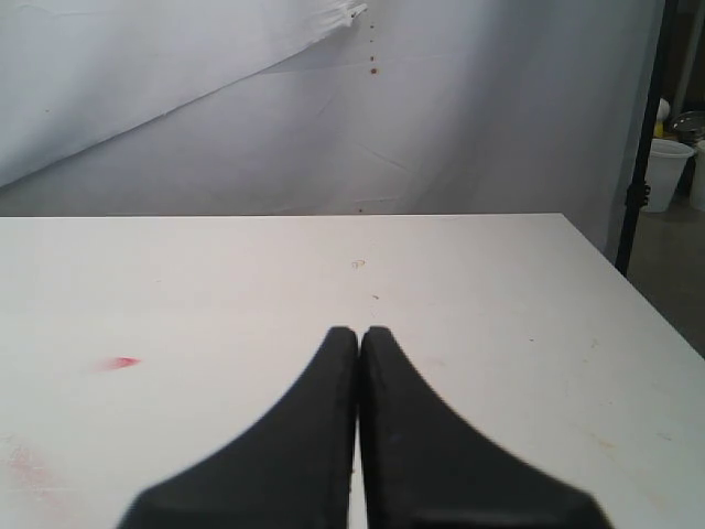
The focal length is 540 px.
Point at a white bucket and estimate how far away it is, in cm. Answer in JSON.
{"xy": [669, 154], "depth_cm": 258.6}
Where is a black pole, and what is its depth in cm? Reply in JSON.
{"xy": [637, 193], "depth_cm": 96.3}
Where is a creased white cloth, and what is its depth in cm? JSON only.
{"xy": [91, 68], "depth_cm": 86.3}
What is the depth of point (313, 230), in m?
0.667
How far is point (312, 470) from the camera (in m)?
0.062
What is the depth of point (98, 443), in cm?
36.6
